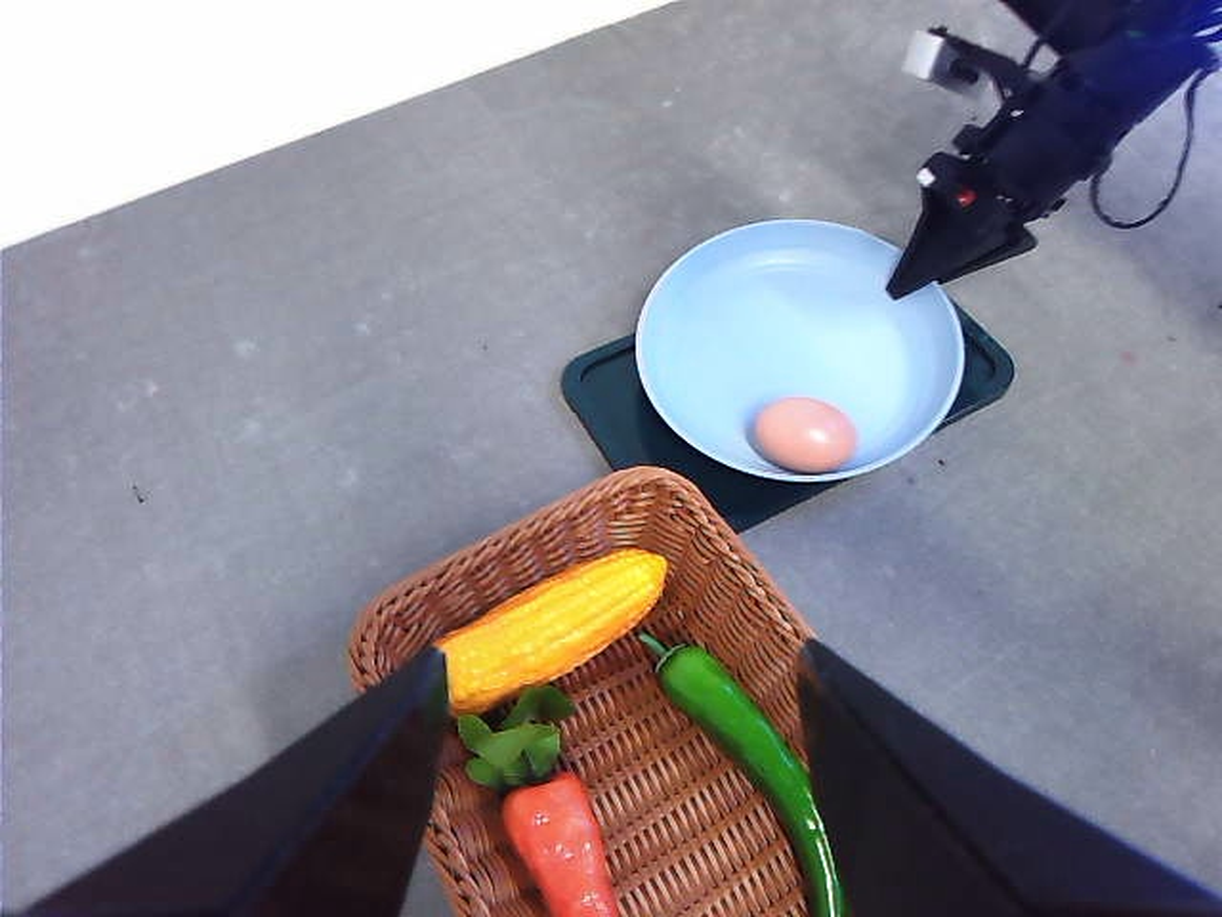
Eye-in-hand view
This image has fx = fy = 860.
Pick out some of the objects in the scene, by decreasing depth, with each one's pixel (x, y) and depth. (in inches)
1. light blue plate: [751, 316], 24.6 in
2. black tray: [602, 386], 23.3 in
3. pink egg: [795, 434], 20.4 in
4. yellow corn: [548, 629], 17.1 in
5. green chili pepper: [690, 677], 17.0 in
6. brown woven basket: [688, 833], 16.6 in
7. orange carrot: [552, 826], 15.4 in

